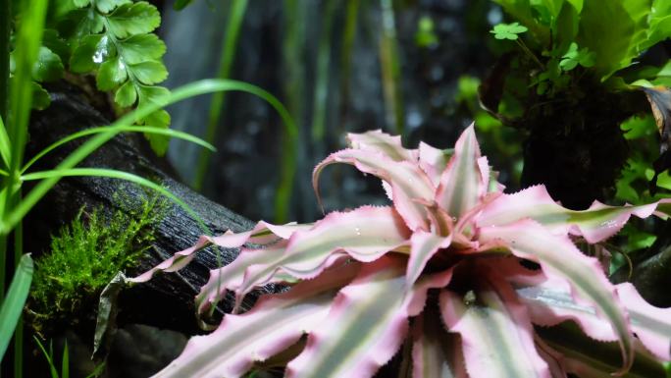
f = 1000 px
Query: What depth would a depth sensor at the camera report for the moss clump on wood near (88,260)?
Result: 0.375m
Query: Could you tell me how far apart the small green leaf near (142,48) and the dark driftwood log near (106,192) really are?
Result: 0.059m
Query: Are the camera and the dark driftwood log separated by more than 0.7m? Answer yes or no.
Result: No
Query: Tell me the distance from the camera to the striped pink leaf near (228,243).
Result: 0.348m
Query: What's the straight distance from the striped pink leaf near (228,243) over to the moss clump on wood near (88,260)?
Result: 0.061m
